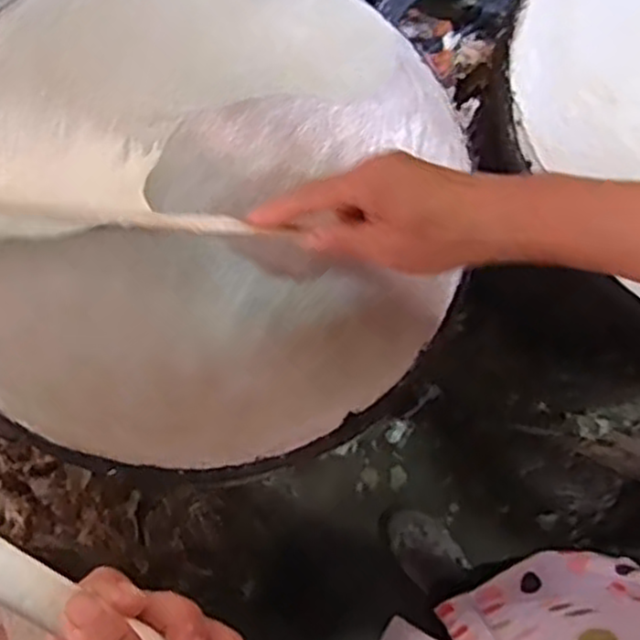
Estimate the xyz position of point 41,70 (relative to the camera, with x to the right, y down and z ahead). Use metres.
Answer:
(-0.200, -0.178, 0.489)

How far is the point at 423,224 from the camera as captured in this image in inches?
15.30

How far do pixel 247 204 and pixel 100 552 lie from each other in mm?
539

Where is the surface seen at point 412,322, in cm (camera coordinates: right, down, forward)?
(5.6, -0.1, 49.2)

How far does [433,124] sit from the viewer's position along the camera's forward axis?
0.527 metres

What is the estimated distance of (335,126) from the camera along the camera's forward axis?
1.670ft

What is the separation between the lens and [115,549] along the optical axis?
0.844 metres

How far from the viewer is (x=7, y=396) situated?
1.427 ft

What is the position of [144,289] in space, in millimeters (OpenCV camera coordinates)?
(-116, -21, 462)

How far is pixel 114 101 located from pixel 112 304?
0.145 m

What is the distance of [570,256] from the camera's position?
37.5cm

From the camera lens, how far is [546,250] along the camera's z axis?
37.6cm

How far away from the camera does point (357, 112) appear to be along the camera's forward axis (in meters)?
0.515

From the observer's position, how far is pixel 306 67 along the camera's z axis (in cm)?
51.4
